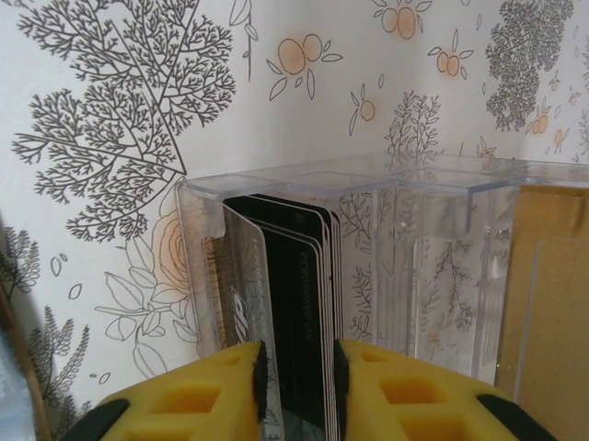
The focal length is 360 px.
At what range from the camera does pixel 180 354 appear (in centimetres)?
13.9

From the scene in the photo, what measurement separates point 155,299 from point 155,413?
0.238ft

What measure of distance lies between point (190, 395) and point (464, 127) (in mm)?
185

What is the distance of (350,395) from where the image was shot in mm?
77

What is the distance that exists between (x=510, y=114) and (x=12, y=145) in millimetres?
238

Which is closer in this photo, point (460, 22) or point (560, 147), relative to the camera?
point (460, 22)

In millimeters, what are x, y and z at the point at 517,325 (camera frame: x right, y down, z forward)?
(71, 34, 114)

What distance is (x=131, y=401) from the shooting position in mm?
64

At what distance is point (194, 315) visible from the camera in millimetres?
138

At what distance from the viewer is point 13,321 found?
10.8cm

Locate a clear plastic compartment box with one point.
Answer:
(368, 179)

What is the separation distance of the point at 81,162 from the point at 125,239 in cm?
2.8

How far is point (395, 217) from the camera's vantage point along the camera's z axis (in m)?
0.181

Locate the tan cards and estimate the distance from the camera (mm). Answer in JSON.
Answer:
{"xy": [552, 276], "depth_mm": 104}

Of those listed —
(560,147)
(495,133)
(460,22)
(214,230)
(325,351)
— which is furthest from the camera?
(560,147)

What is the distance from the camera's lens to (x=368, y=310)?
18.6cm

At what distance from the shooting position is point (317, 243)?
0.301 ft

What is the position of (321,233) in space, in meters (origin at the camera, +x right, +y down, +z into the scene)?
(0.006, 0.003, 0.091)
